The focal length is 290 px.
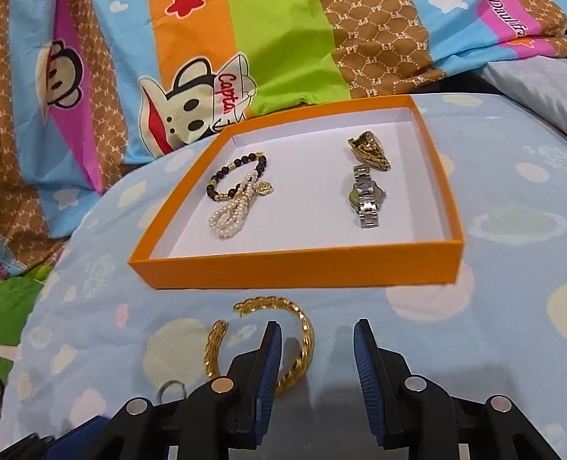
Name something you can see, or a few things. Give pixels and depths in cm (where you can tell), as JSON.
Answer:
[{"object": "jewelry box", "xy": [296, 268], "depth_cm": 14.7}, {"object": "gold twisted bangle", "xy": [300, 342]}, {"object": "dark beaded bracelet", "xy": [235, 175]}, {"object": "silver watch", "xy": [365, 200], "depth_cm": 18.5}, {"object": "pearl strand", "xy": [230, 214]}]

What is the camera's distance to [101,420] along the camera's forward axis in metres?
0.13

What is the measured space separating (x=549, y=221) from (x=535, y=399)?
0.12m

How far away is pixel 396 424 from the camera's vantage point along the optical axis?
57 mm

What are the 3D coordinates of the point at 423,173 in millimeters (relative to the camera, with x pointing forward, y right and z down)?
(200, 105, -46)

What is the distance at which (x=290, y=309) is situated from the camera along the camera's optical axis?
0.494 ft

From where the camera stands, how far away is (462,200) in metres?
0.17

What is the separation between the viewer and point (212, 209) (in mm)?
254

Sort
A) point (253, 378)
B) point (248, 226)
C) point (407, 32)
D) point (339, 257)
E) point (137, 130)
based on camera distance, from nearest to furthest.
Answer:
point (253, 378) → point (339, 257) → point (248, 226) → point (407, 32) → point (137, 130)

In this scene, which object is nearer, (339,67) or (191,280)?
(191,280)

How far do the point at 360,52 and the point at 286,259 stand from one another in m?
0.36

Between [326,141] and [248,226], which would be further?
[326,141]

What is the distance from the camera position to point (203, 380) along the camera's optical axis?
0.14 meters

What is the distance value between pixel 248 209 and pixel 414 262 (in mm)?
146

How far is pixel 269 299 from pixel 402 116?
231mm

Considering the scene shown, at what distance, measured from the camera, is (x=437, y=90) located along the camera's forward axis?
13.62 inches

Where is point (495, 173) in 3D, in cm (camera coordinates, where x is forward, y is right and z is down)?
(17.5, 16.0, -4.9)

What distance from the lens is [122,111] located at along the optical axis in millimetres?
478
